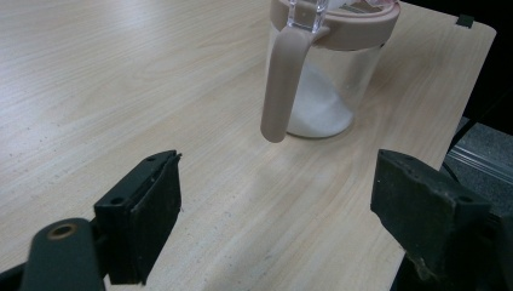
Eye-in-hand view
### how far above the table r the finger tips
57 millimeters

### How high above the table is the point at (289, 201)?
0 millimeters

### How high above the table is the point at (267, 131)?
31 millimeters

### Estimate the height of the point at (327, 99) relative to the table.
38 millimeters

